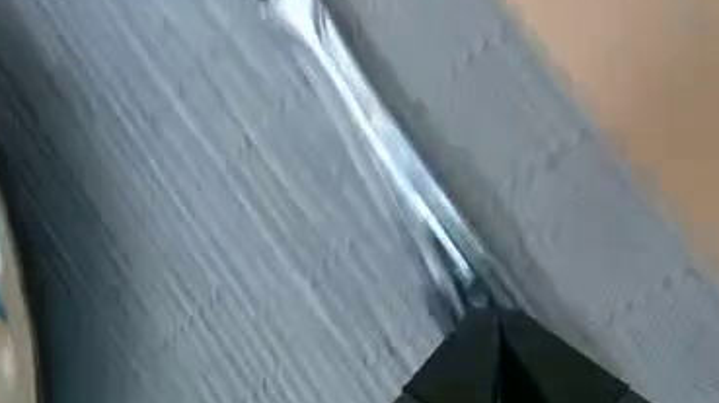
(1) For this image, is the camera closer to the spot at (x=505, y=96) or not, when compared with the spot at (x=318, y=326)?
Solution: Yes.
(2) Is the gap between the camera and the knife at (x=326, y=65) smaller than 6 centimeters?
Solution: No.
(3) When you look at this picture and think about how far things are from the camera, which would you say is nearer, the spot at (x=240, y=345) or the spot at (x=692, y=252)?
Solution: Comparing how far the spot at (x=240, y=345) and the spot at (x=692, y=252) are from the camera, the nearer is the spot at (x=692, y=252).
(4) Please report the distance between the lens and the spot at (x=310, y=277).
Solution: The camera sees the spot at (x=310, y=277) at a depth of 15 centimeters.
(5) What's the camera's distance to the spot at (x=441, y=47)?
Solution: In camera coordinates, the spot at (x=441, y=47) has a depth of 13 centimeters.
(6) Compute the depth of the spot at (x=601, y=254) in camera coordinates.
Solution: The z-distance from the camera to the spot at (x=601, y=254) is 11 centimeters.
